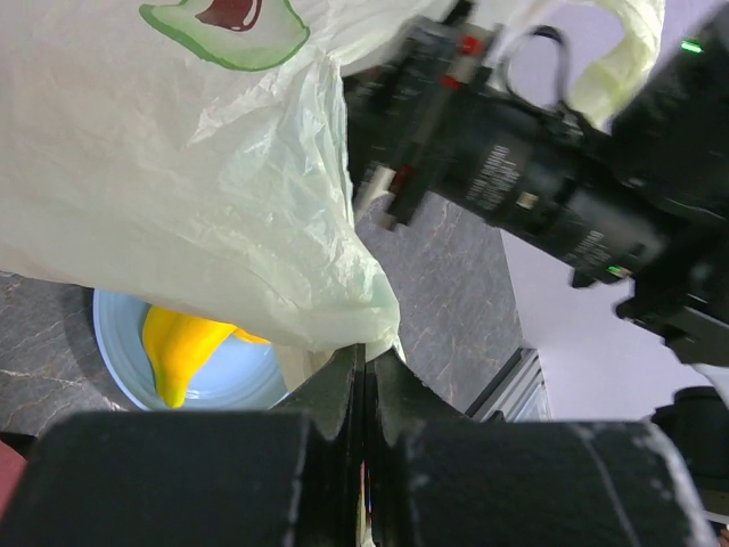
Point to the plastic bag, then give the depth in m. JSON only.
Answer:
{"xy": [205, 195], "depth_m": 0.123}

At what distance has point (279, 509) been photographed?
0.03 m

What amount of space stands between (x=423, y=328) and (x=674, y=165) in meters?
0.48

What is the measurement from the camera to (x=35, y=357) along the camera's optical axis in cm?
28.6

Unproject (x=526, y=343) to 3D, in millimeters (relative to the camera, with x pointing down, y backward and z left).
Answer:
(140, -911, -319)

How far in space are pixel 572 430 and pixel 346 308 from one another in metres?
0.09

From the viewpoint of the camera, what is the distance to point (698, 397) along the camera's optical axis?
1.266ft

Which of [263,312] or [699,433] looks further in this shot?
[699,433]

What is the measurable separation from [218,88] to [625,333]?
0.85 meters

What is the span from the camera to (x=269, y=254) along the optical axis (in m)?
0.12

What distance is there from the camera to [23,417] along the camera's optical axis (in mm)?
279

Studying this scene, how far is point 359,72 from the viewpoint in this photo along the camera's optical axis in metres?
0.16

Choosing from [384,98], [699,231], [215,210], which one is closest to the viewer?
[215,210]

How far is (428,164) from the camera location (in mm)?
193

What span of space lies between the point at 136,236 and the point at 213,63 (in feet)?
0.18

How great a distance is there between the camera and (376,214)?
56.1cm

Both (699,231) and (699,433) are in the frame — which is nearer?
(699,231)

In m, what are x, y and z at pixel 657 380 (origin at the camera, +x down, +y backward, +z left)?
(0.186, -0.783, -0.509)
